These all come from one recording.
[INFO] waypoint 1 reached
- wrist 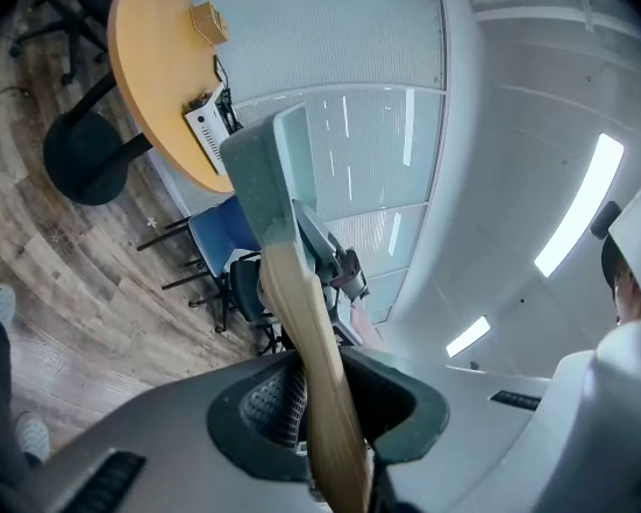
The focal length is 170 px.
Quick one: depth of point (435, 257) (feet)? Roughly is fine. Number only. 7
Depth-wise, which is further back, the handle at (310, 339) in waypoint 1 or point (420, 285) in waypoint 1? point (420, 285) in waypoint 1
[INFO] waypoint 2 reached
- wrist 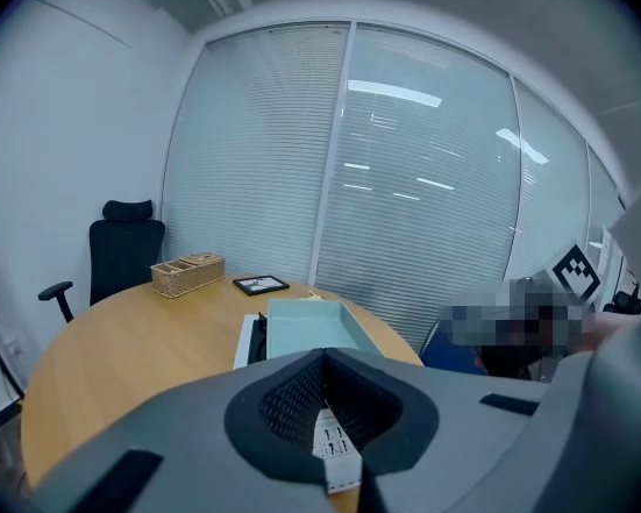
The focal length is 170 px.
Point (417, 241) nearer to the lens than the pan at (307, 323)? no
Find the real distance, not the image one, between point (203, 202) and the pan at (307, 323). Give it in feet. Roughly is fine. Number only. 3
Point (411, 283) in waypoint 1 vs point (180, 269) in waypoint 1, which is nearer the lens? point (180, 269) in waypoint 1
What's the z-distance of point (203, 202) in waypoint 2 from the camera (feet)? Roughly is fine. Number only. 3
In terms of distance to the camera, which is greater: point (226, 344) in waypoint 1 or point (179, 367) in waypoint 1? point (226, 344) in waypoint 1
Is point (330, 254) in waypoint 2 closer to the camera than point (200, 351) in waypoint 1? yes
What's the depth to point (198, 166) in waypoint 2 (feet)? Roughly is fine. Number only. 3
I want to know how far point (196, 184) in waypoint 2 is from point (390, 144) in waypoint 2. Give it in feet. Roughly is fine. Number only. 3
